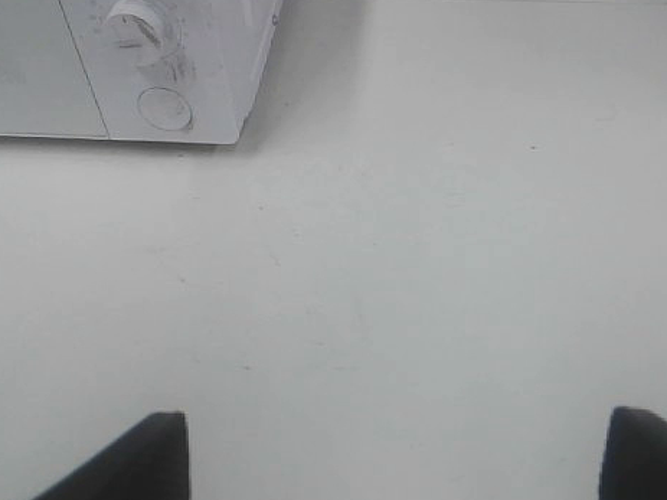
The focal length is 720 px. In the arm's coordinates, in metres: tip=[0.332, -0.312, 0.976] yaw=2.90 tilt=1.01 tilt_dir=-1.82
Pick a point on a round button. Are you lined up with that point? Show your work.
Round button: pixel (163, 108)
Where the gripper would land if lowered straight down: below the image
Error right in the image ≈ -0.150 m
Error up in the image ≈ 0.347 m
Image right, in the arm's axes = (cos(yaw), sin(yaw)) = (cos(2.90), sin(2.90)) = (-0.971, 0.239)
Image up, in the arm's axes = (-sin(yaw), cos(yaw)) = (-0.239, -0.971)
Move = error right · image right + error up · image up = -0.150 · (-0.971, 0.239) + 0.347 · (-0.239, -0.971) = (0.063, -0.373) m
Goal = tip + move = (0.332, -0.312) + (0.063, -0.373) = (0.395, -0.685) m
Distance to move = √(0.063² + (-0.373)²) = 0.378 m
Lined up (within 0.02 m)? 0.378 ≥ 0.02, so no
